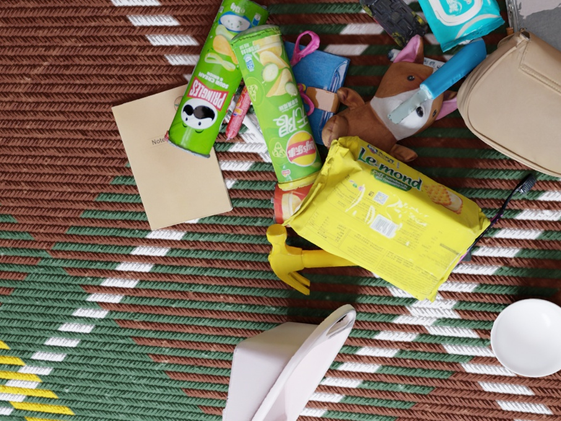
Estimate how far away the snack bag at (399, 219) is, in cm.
76.2
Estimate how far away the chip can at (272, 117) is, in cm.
78.4
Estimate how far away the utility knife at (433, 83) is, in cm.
74.3
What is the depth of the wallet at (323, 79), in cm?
83.8
